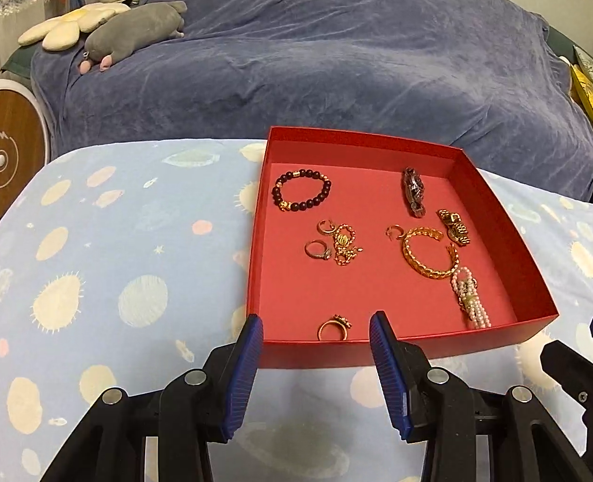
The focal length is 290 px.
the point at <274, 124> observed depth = 75 cm
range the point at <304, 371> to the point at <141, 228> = 21 cm
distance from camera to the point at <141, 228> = 26 cm
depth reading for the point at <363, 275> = 24 cm
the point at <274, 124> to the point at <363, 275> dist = 63 cm
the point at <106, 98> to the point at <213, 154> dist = 69 cm
